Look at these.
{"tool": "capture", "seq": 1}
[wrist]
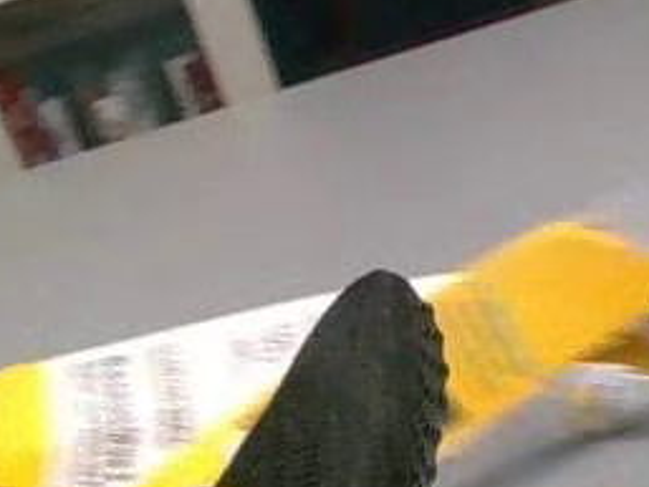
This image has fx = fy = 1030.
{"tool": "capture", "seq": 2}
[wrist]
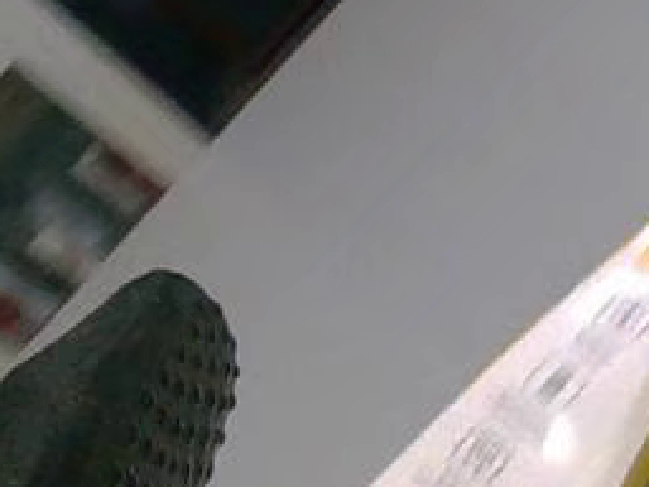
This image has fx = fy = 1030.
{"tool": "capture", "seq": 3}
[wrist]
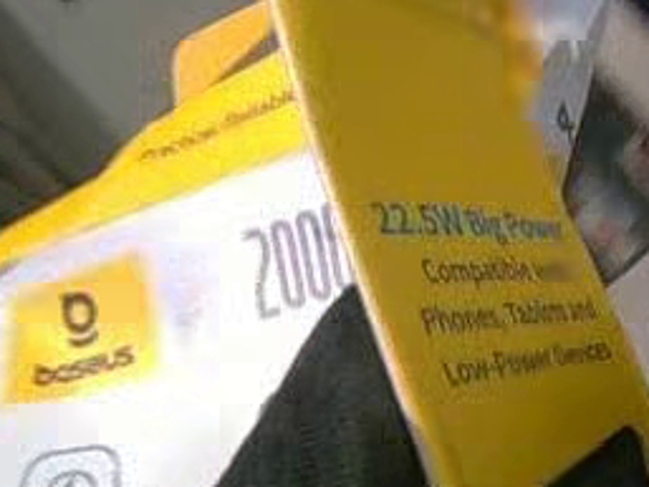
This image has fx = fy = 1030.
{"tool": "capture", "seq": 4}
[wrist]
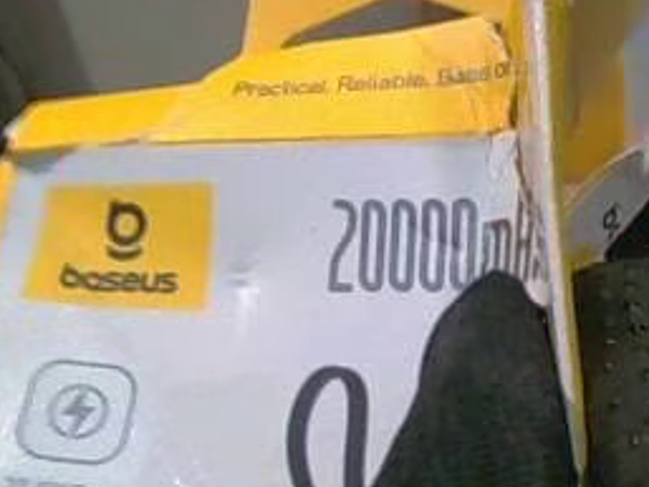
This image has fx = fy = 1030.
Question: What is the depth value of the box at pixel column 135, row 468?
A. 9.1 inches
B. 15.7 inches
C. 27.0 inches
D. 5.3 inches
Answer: D

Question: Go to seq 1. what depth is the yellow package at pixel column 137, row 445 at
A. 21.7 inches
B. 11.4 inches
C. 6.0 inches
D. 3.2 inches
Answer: B

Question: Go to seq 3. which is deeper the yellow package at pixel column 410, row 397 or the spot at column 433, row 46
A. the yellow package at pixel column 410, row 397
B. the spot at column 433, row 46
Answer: B

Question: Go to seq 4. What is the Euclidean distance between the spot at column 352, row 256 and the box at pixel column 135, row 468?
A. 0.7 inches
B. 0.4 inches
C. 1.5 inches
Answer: C

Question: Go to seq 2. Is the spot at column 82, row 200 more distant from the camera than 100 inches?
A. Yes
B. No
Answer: B

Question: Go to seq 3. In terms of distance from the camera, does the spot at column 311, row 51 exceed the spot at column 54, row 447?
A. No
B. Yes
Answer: A

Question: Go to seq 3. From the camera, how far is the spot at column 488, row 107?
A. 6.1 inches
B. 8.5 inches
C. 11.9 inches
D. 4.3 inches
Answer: D

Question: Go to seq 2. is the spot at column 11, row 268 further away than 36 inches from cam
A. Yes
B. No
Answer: A

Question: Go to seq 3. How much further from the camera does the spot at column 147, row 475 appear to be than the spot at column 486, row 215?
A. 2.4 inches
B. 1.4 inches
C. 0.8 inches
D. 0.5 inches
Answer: B

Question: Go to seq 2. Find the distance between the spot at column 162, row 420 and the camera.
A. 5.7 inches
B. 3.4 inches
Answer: B

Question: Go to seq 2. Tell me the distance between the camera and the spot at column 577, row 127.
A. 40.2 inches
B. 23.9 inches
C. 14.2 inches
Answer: C

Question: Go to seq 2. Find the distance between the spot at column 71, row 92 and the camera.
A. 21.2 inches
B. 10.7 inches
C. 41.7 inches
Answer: C

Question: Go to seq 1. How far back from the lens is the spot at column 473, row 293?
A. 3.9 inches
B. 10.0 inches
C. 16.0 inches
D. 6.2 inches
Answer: B

